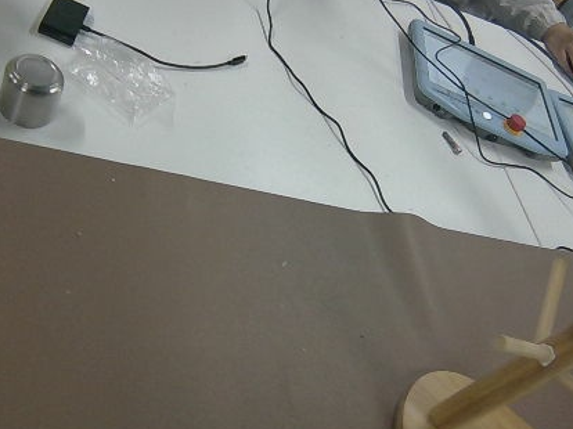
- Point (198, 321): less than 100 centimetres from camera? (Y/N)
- Y
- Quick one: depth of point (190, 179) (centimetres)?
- 56.5 centimetres
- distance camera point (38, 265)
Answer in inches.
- 17.7 inches
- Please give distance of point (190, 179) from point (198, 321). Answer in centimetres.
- 13.9 centimetres
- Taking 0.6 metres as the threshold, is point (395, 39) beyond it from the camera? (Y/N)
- Y
